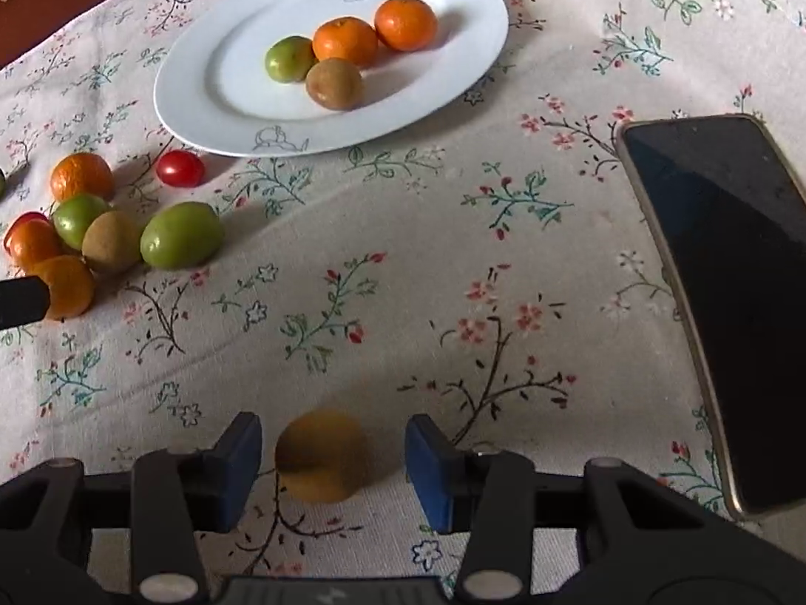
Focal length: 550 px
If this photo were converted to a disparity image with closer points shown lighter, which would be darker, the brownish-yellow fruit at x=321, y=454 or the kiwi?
The kiwi.

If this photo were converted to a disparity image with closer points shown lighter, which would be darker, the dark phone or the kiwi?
The kiwi.

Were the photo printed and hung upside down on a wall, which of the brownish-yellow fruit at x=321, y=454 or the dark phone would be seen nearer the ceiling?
The brownish-yellow fruit.

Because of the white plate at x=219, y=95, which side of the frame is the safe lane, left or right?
Right.

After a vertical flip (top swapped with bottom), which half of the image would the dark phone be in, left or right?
Right.

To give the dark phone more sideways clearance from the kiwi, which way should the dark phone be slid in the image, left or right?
Right.

